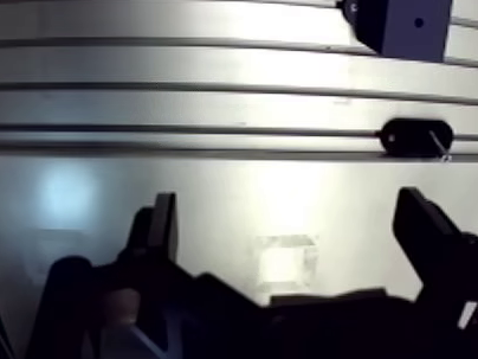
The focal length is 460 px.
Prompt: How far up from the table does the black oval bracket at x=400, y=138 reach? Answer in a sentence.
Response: In this pose, the height of the black oval bracket at x=400, y=138 is 0.030 m.

